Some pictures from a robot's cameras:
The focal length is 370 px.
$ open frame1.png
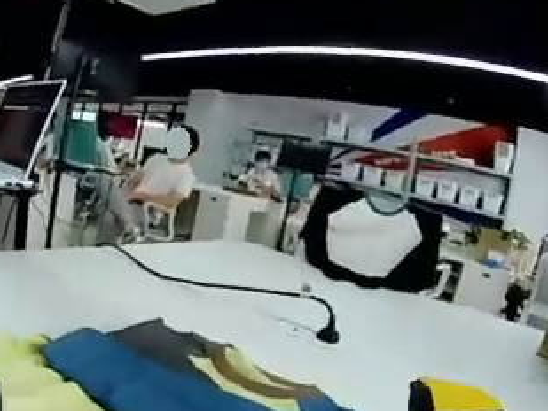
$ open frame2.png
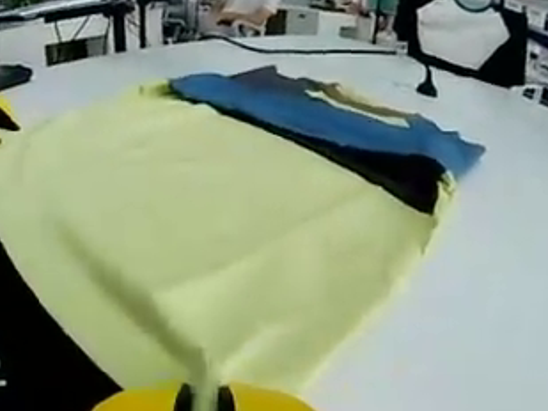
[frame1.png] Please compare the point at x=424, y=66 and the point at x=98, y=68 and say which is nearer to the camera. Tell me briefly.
It looks like the point at x=98, y=68 is nearer.
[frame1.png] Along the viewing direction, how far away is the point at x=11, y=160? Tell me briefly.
The camera is 0.71 m from the point at x=11, y=160.
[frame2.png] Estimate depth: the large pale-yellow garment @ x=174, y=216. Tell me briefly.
That's 0.21 m.
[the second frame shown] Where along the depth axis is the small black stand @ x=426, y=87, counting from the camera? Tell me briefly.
That's 0.57 m.
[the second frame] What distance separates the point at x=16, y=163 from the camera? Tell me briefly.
Roughly 0.24 m from the viewpoint.
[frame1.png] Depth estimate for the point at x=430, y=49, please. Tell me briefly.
3.72 m or so.
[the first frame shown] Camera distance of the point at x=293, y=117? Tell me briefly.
It's roughly 6.11 m from the lens.
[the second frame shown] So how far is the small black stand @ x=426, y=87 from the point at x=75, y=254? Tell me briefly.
Approximately 0.58 m.
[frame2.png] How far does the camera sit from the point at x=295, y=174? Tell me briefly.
I'd say 0.27 m.
